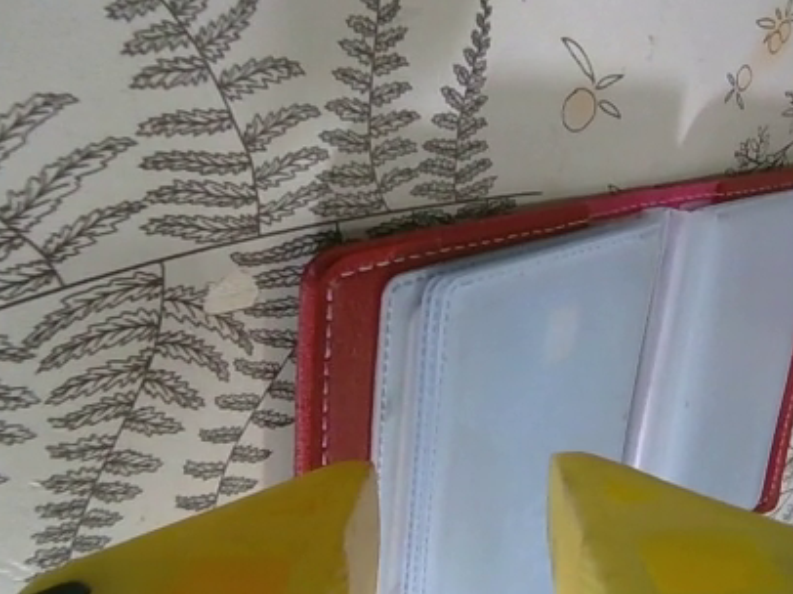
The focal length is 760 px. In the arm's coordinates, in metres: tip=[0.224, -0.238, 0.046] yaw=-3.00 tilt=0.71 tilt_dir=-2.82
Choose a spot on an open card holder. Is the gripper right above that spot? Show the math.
Open card holder: at (600, 333)
Going straight down, the gripper lands at: (355, 410)
Gap right in the image ~ 0.051 m
Gap up in the image ~ -0.003 m
Image right, in the arm's axes = (cos(yaw), sin(yaw)) = (cos(-3.00), sin(-3.00)) = (-0.990, -0.141)
Image up, in the arm's axes = (-sin(yaw), cos(yaw)) = (0.141, -0.990)
Move = gap right * image right + gap up * image up = 0.051 * (-0.990, -0.141) + (-0.003) * (0.141, -0.990) = (-0.051, -0.004) m
Goal = tip + move = (0.224, -0.238) + (-0.051, -0.004) = (0.173, -0.242) m
Length of the move = sqrt((-0.051)**2 + (-0.004)**2) = 0.051 m
Lined up (within 0.02 m)? 0.051 >= 0.02, so no
